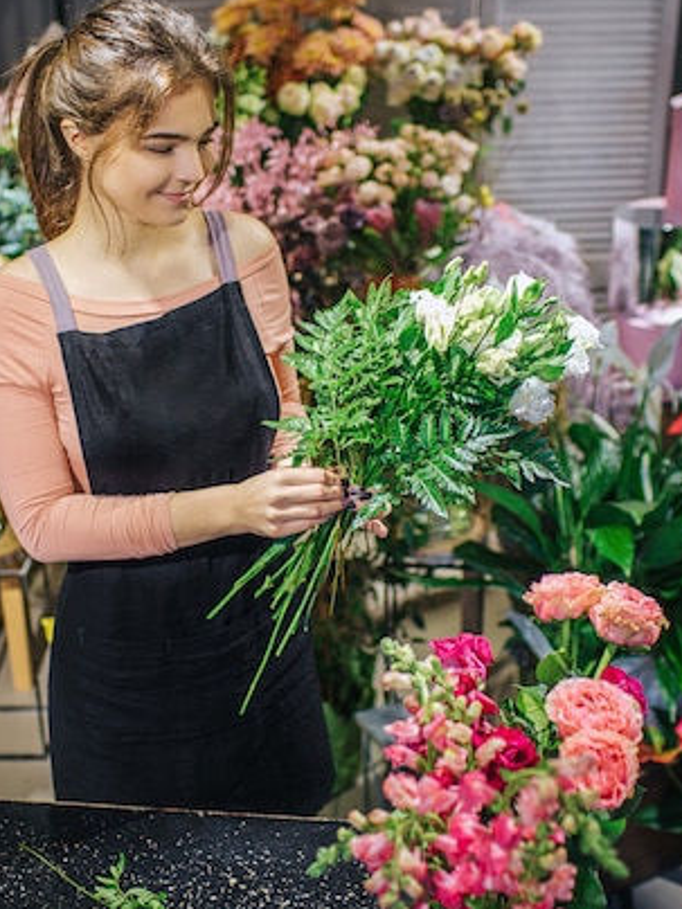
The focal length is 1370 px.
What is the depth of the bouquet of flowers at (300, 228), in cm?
241.2
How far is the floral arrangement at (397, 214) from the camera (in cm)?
246.9
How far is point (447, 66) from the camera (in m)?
2.857
